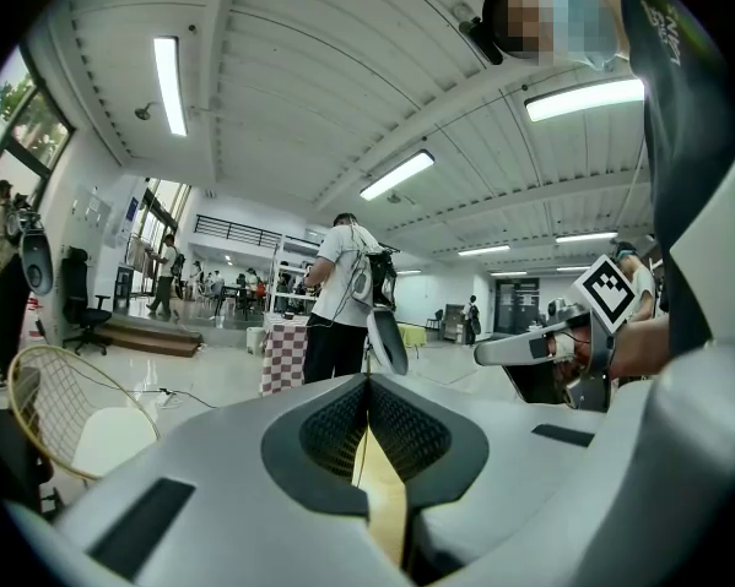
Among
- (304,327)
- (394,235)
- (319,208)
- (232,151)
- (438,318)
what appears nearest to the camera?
(304,327)

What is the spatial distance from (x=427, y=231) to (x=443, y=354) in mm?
3189

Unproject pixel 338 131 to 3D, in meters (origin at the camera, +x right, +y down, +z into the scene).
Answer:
(-0.359, -1.987, 1.805)

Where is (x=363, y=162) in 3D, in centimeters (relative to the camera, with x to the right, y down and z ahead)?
(-4.7, -177.4, 217.4)

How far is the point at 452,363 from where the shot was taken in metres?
3.679

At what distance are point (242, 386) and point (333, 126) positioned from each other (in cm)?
318.5

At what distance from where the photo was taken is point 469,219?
3.586 m

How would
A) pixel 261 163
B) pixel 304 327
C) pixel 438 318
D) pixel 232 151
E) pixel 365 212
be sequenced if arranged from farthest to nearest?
pixel 438 318 → pixel 365 212 → pixel 261 163 → pixel 232 151 → pixel 304 327

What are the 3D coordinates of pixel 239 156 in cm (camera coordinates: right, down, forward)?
(-199.2, -213.5, 211.8)

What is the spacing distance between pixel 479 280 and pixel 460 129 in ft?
16.852

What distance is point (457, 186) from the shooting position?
2629 mm

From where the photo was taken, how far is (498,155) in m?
1.743

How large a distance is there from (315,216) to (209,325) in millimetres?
3121

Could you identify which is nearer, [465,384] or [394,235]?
[465,384]

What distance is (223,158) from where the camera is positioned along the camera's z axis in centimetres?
210.7

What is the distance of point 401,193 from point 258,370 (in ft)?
12.046

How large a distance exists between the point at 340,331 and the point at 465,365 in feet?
11.471

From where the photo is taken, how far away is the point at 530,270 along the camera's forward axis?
16.764 feet

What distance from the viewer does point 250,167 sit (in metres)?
2.417

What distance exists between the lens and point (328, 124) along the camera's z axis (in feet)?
5.552

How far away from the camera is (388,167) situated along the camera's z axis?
8.016 ft

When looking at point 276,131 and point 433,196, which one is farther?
point 433,196
